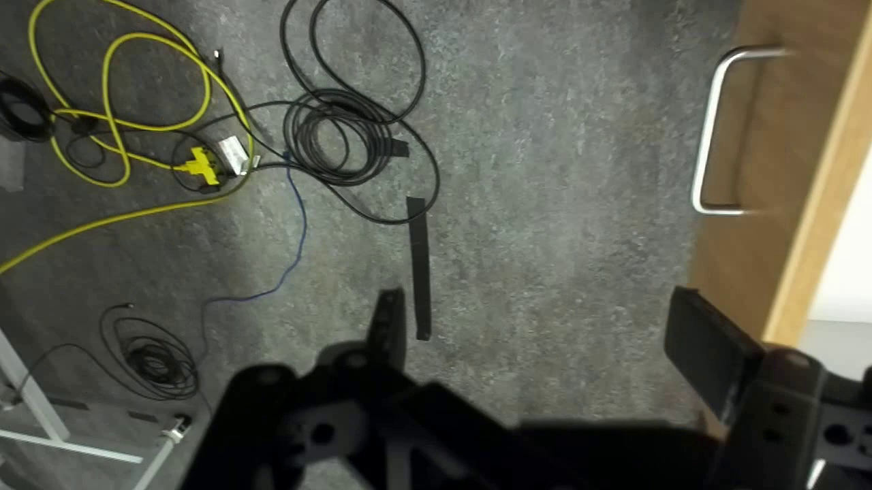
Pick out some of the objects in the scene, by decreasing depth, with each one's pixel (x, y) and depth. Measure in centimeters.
white metal frame: [58, 435], 197.2 cm
coiled black cable: [160, 367], 185.0 cm
black tape strip: [417, 228], 130.7 cm
coiled black cable: [301, 120], 119.8 cm
black tape strip: [396, 148], 119.3 cm
wooden drawer: [790, 140], 25.7 cm

